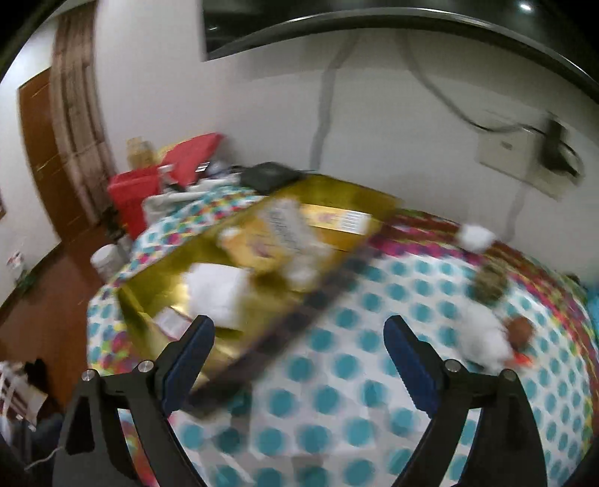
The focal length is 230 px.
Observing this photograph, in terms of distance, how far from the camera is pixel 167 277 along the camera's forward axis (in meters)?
0.235

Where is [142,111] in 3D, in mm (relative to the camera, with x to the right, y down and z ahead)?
(-786, -720, 788)

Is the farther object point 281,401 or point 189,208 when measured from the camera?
point 189,208

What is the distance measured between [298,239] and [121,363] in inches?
9.36

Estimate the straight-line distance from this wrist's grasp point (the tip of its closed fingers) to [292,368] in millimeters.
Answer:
83

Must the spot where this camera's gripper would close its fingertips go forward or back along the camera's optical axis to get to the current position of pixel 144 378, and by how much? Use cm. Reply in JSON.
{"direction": "back", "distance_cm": 7.1}

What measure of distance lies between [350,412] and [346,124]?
0.425m

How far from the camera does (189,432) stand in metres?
0.133

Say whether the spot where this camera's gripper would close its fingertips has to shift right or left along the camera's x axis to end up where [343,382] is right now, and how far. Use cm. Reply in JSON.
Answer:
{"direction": "right", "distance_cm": 3.6}

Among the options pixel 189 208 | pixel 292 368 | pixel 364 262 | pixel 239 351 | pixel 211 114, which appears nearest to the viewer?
pixel 239 351

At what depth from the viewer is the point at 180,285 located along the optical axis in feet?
0.814

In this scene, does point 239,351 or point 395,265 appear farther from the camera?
point 395,265

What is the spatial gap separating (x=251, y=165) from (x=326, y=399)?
565mm

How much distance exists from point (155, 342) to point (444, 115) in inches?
19.00

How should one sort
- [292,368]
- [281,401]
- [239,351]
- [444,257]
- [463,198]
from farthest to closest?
[463,198], [444,257], [292,368], [281,401], [239,351]

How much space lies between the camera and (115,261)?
43.8cm

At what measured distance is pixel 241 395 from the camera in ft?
0.538

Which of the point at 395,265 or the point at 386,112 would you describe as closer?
the point at 395,265

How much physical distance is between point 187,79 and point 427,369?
0.838 m

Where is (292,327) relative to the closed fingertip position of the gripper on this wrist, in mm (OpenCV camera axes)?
(-7, 24, 55)

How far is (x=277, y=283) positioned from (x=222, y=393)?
135 mm

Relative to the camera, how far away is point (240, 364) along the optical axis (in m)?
0.143

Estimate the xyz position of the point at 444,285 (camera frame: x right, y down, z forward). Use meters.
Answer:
(0.176, 0.037, 0.237)

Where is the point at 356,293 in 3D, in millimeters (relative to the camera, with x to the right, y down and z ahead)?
(62, 42, 243)

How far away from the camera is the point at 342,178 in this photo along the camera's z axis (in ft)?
1.443

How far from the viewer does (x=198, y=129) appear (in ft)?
2.010

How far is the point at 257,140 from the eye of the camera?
0.512 meters
